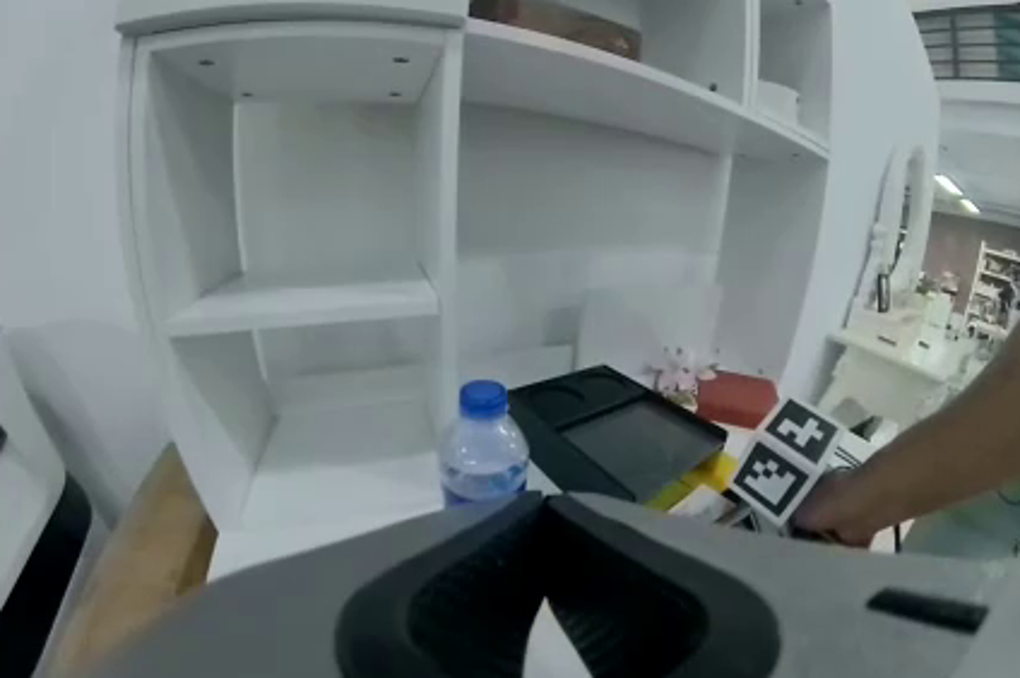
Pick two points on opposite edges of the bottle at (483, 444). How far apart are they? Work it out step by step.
True size ≈ 5.5 cm
Endpoints: (443, 444), (525, 444)
Size in the image = 525 - 443 = 82 px
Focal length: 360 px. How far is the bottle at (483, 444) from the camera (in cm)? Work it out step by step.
Depth = focal length * true size / size in the image = 360 * 5.5 / 82 = 24.1 cm
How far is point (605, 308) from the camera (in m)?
0.701
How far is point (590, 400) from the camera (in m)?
0.533
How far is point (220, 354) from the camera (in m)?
0.338
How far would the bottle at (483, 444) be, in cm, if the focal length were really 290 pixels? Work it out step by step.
Depth = focal length * true size / size in the image = 290 * 5.5 / 82 = 19.5 cm
